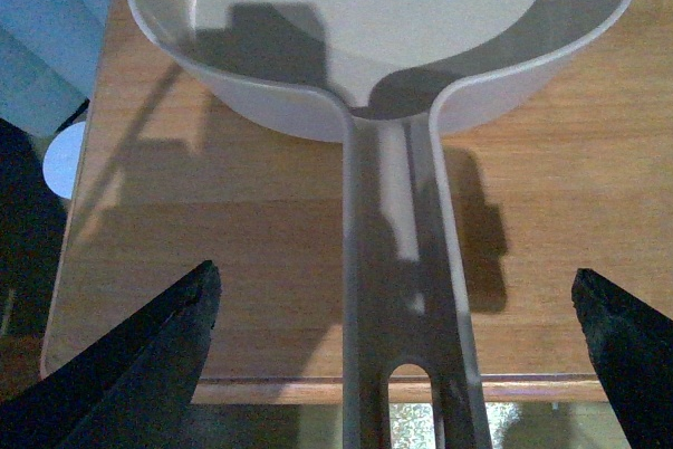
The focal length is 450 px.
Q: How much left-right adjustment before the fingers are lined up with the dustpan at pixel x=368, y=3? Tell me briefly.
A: Just about 2 mm left.
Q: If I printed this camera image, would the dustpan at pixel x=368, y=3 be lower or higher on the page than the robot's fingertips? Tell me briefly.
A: The dustpan at pixel x=368, y=3 is higher in the camera image.
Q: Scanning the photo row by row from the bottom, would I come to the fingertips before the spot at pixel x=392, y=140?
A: Yes.
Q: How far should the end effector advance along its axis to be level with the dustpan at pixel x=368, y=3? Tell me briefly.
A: About 174 mm.
